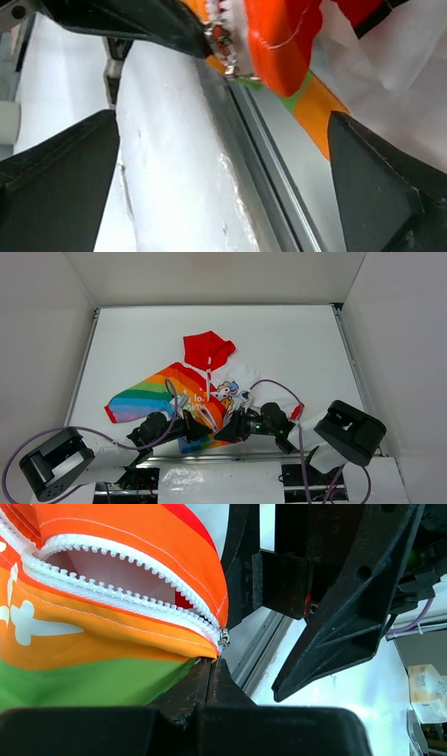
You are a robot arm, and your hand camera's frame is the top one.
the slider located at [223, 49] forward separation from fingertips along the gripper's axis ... 13 mm.
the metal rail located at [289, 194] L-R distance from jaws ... Right: 29 mm.
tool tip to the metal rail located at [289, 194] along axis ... 7 mm.
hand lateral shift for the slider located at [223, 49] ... Right: 1 mm.
